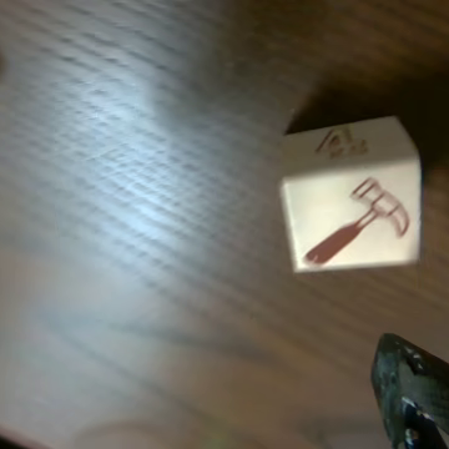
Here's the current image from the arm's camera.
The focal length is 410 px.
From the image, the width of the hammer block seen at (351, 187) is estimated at 3.1 centimetres.
